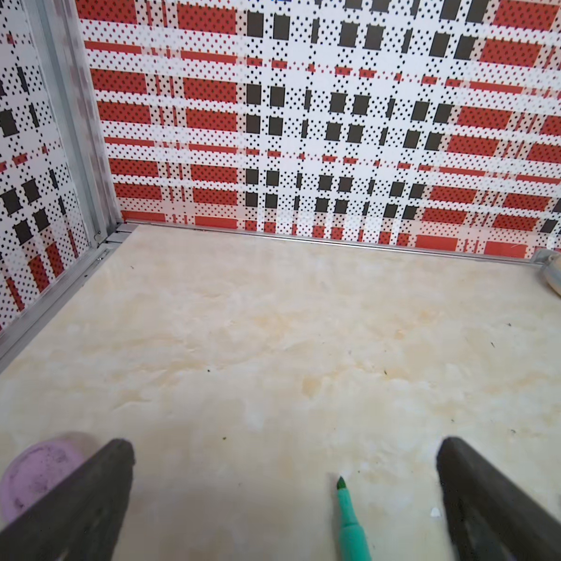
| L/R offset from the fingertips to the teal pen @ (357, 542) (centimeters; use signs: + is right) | +4 |
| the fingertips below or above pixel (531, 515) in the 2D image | above |
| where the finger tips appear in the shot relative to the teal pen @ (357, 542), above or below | above |
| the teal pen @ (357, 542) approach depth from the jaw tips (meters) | 0.03 |
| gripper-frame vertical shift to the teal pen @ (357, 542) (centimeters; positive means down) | +11 |
